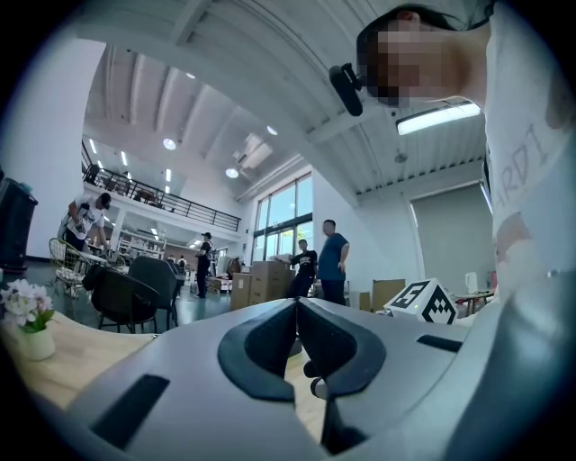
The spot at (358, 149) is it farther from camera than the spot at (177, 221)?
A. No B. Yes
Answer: A.
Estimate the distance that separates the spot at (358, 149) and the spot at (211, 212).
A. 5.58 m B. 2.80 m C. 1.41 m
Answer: A.
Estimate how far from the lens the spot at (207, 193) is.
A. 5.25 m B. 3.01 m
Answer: A.
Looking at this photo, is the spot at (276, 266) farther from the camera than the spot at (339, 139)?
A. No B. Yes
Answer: B.
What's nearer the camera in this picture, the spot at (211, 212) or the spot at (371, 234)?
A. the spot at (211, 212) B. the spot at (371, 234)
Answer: B.
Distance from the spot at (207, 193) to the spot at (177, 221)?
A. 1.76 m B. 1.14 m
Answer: A.
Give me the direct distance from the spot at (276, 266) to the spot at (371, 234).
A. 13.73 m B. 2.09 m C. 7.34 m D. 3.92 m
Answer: B.
